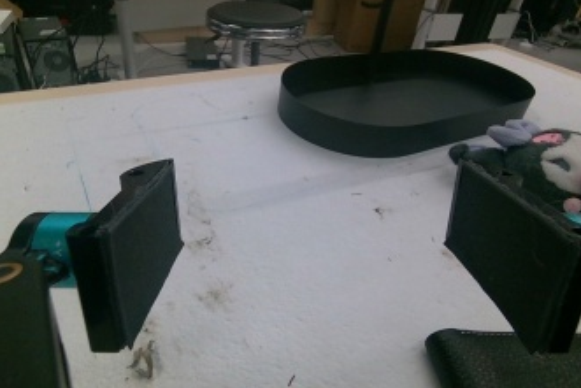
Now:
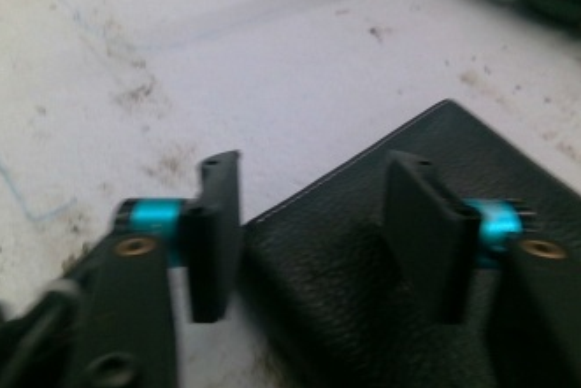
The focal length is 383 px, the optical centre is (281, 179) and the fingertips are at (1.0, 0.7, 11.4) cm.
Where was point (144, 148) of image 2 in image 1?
[199, 281]
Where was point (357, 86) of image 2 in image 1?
[357, 252]
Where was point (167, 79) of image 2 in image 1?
[223, 234]
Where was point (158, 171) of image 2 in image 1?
[205, 298]
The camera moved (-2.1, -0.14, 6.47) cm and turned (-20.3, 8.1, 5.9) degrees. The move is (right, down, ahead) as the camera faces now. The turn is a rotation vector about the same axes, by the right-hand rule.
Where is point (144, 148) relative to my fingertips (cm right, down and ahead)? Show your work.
Same point in image 1: (199, 281)
Lens distortion: small
Corrected for the turn = (199, 281) rotated by (20.3, -8.1, -5.9) degrees = (148, 155)
Shift in y = 155 − 148 = 7 px, too small to triangulate
Depth ≈ 13.6 cm
Right of the camera = (x − centre x) × depth / focal length = (144 − 281) × 13.6 / 383 = -4.9 cm
Down from the camera = (y − centre y) × depth / focal length = (148 − 179) × 13.6 / 383 = -1.1 cm
Offset = (right, down, depth) − fingertips = (-4.9, -1.1, 13.6) − (1.0, 0.7, 11.4) = (-5.9, -1.8, 2.2) cm
Between the fingers? no
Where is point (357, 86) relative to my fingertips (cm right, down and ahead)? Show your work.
Same point in image 1: (357, 252)
Lens distortion: small
Corrected for the turn = (357, 252) rotated by (20.3, -8.1, -5.9) degrees = (301, 109)
Shift in x = 301 − 357 = -56 px
Pixels from centre = 301 − 281 = 20 px
Depth = (focal length × move right − pixels from centre × move ahead) / shift = (383 × (-2.1) − 20 × 6.47) / (-56) = (-804.3 − 129.4) / (-56) = -933.7 / (-56) = 16.7 cm
Right of the camera = (x − centre x) × depth / focal length = (357 − 281) × 16.7 / 383 = 3.3 cm
Down from the camera = (y − centre y) × depth / focal length = (86 − 179) × 16.7 / 383 = -4.1 cm
Offset = (right, down, depth) − fingertips = (3.3, -4.1, 16.7) − (1.0, 0.7, 11.4) = (2.3, -4.8, 5.3) cm
Between the fingers? no
